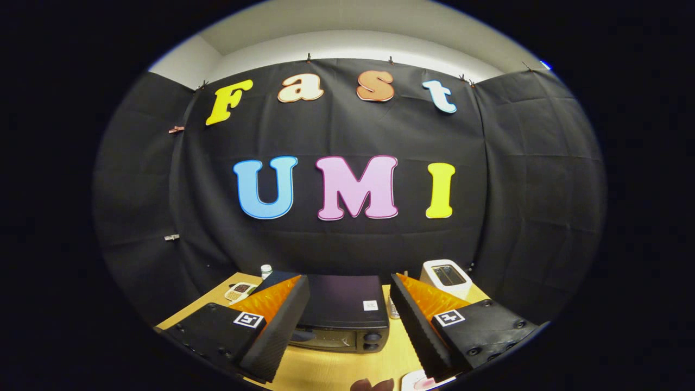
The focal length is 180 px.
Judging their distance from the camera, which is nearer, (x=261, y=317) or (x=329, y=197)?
(x=261, y=317)

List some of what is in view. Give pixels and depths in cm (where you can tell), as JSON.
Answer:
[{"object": "toaster oven", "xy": [343, 315], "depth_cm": 28.6}, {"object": "white toaster", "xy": [446, 277], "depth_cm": 45.2}, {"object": "small white-capped bottle", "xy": [265, 270], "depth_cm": 51.6}, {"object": "pale plate", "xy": [415, 382]}, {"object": "light wooden tabletop", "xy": [336, 369]}]

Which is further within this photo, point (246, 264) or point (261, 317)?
point (246, 264)

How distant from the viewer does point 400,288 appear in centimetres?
11.4

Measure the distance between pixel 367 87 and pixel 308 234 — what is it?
2.900 ft

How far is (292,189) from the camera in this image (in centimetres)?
75.3

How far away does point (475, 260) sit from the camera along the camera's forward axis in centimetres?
86.2

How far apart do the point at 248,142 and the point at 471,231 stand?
1290mm

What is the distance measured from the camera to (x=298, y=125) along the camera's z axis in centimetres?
72.9

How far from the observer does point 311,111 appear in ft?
2.381

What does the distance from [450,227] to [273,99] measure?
119.3 centimetres

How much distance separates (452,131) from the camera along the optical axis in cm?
77.9

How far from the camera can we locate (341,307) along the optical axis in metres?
0.314

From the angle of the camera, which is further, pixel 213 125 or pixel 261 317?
pixel 213 125

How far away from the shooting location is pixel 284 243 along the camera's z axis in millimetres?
768

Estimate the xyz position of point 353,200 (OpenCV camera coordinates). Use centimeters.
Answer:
(0.4, -1.3, 77.5)

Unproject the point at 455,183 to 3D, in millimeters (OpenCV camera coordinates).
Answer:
(532, -111, 801)

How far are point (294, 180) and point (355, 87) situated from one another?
62.4 centimetres
